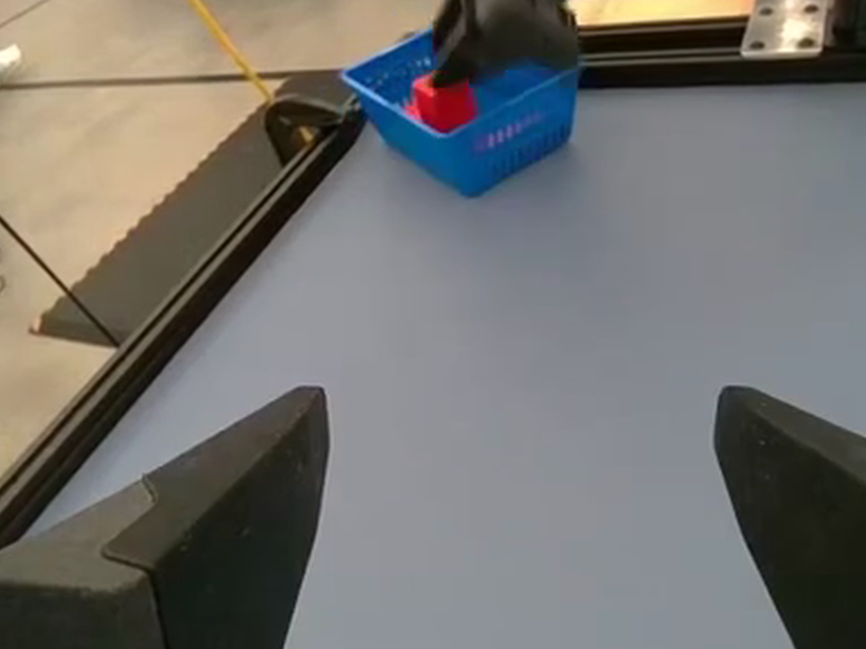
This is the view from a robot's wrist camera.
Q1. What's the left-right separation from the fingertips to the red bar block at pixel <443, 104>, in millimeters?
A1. Close to 20 millimeters left.

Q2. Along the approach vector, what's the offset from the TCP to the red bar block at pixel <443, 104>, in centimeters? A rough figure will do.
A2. I'd say 38 centimeters.

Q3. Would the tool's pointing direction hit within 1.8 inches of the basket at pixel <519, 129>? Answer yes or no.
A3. yes

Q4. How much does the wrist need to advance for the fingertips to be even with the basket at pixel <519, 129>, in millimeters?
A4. 379 millimeters along the approach axis.

